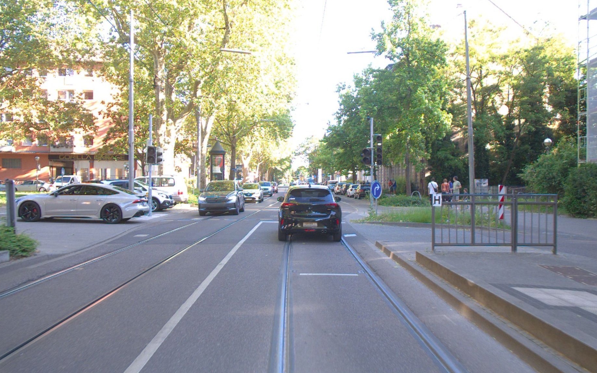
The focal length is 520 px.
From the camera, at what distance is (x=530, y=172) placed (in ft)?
89.0

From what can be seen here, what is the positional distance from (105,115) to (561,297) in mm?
68766

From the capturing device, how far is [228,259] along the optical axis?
402 inches

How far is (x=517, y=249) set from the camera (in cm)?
990

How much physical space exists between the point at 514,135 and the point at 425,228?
3528 cm

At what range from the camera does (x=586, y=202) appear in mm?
21100

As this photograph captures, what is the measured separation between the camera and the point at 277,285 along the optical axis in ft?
25.9

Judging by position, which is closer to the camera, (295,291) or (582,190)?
(295,291)

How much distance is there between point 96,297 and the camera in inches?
282

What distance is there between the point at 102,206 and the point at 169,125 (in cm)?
1592

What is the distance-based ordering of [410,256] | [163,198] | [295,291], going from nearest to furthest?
1. [295,291]
2. [410,256]
3. [163,198]

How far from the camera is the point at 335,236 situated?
1350 centimetres

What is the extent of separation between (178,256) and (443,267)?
18.6 ft

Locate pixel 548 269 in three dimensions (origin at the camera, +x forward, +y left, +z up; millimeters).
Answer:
(7399, -3549, -1129)

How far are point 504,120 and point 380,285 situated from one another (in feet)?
127

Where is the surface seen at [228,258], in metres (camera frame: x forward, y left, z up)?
(10.41, 1.39, -1.36)

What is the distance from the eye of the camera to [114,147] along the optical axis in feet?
197

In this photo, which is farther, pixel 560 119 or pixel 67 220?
pixel 560 119

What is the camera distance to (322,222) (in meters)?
13.0

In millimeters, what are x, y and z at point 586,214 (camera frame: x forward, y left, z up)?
(21168, -11687, -1073)

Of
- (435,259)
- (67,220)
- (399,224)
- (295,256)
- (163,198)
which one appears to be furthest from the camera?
(163,198)

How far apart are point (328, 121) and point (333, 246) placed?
167ft

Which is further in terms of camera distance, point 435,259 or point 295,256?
point 295,256
